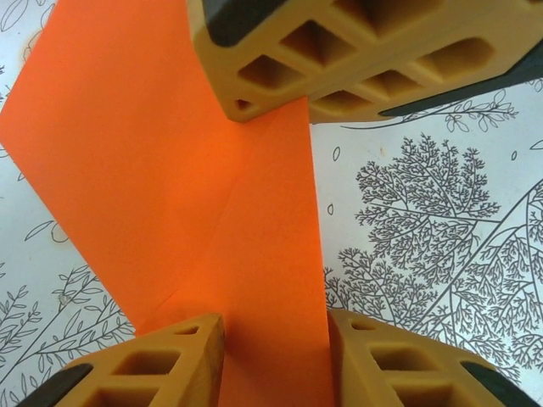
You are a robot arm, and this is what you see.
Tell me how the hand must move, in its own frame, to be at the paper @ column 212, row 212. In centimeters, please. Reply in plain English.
Approximately 1.9 cm to the left, 2.6 cm up and 2.0 cm forward.
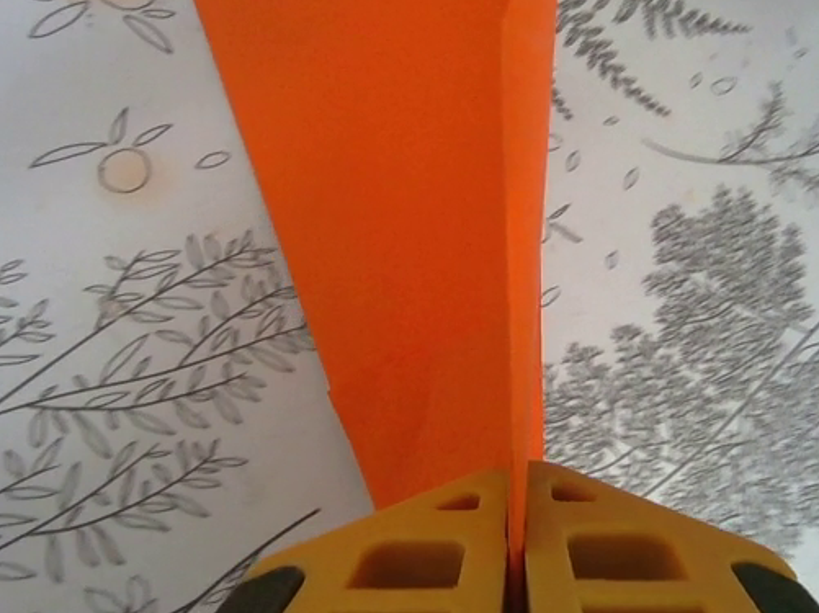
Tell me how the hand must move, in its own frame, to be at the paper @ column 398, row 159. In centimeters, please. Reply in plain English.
Approximately 2.4 cm to the left, 3.4 cm up and 5.6 cm forward.
